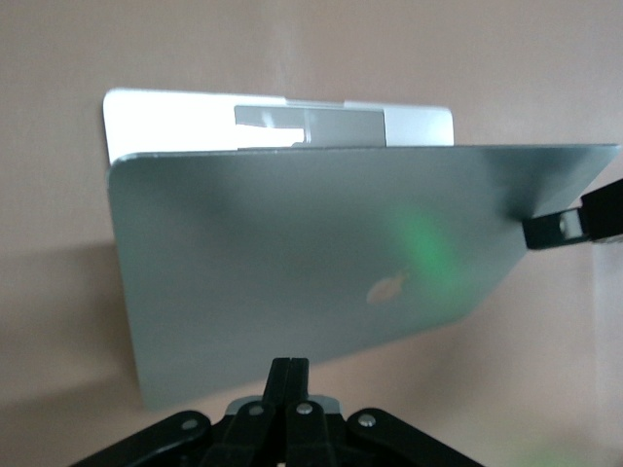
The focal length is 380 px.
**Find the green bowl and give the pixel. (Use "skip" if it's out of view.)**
skip

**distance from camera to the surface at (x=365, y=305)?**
27.6 cm.

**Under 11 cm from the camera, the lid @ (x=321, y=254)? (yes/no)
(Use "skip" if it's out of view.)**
No.

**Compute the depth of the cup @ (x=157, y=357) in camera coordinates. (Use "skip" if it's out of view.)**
skip

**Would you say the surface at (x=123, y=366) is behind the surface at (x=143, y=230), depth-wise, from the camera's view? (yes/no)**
Yes.

